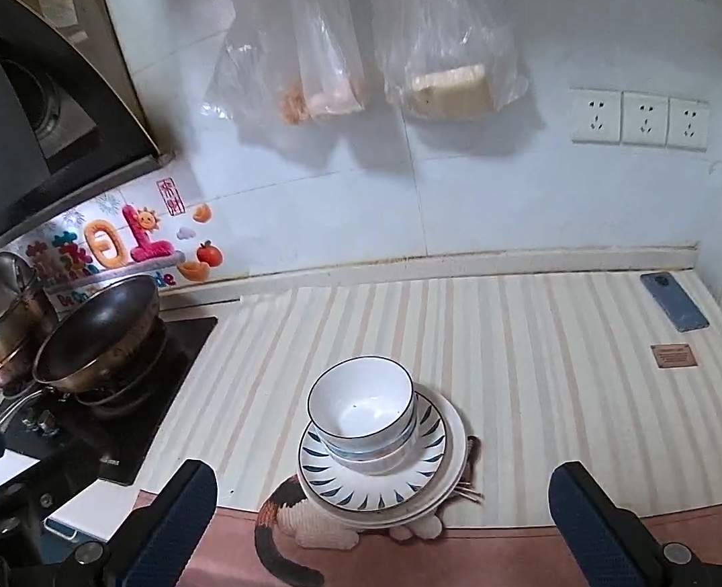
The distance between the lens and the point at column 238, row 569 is 409 mm.
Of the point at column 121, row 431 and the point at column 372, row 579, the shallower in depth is the point at column 372, row 579.
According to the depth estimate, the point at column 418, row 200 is 711 mm from the camera.
